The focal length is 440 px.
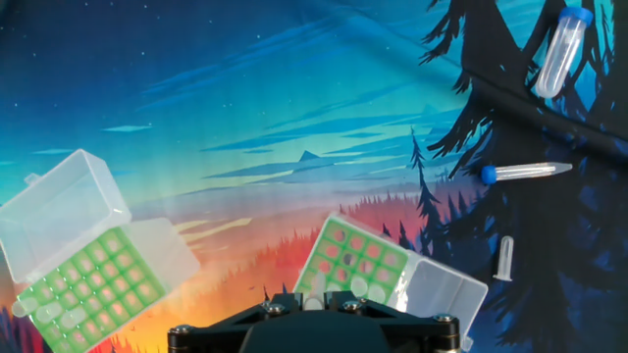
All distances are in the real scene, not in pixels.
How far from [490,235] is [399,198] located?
0.12 metres

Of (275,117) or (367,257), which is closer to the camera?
(367,257)

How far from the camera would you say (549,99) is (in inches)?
21.21

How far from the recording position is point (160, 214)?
56.6 cm

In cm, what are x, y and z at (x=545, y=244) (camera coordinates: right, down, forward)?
(27.8, 7.6, 54.6)

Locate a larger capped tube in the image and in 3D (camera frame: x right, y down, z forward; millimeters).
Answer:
[554, 39], at (280, -169, 525)

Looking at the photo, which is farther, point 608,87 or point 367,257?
point 608,87

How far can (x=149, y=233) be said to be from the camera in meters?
0.51

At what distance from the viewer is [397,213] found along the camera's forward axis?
553 mm

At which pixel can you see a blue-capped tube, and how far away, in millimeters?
(525, 172), 537 millimeters

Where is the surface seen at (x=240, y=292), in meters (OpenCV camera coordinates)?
(-0.098, 0.140, 0.564)

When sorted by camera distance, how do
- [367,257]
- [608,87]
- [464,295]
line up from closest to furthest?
[367,257] → [464,295] → [608,87]

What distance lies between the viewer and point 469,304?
1.543ft

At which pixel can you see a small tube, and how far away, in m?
(503,260), 0.544 m

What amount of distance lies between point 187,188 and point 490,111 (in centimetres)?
38.7

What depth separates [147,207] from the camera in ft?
1.86

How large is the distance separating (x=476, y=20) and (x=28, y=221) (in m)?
0.58

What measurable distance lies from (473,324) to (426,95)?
0.949 feet

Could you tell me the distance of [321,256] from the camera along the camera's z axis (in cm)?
42.5

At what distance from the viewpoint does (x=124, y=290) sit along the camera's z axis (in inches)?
17.03
